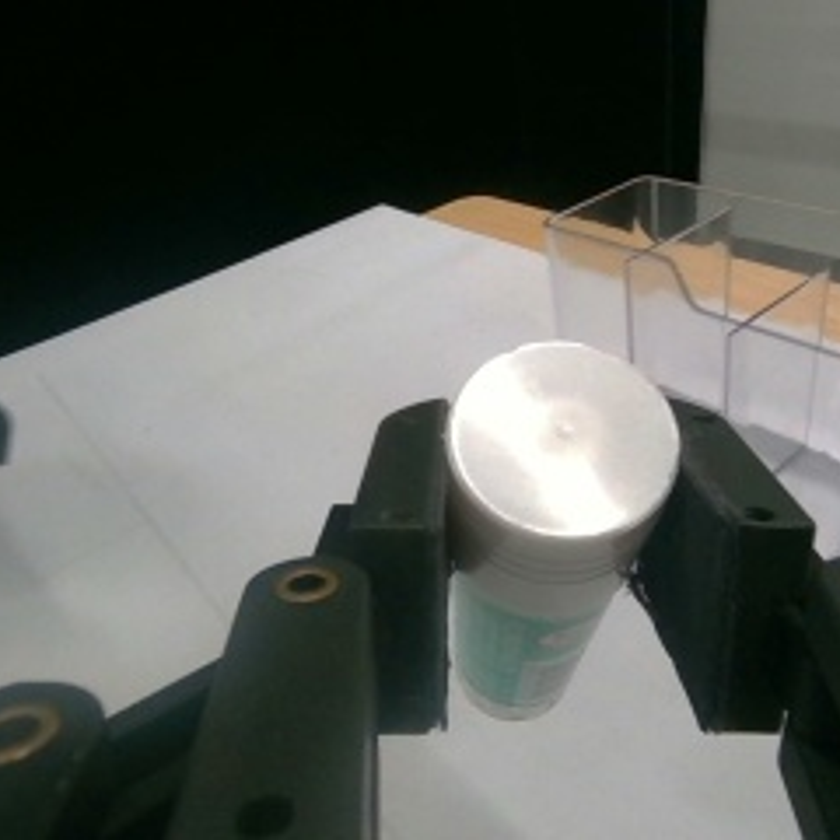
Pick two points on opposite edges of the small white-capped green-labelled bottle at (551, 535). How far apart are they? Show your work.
Physical span ≈ 2.4 cm
Edge pixels: (453, 486), (625, 572)
Span in the image = √((625 - 453)² + (572 - 486)²) = 192 px
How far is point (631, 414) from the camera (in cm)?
9.1
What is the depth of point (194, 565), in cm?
30.8
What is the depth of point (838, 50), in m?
1.475
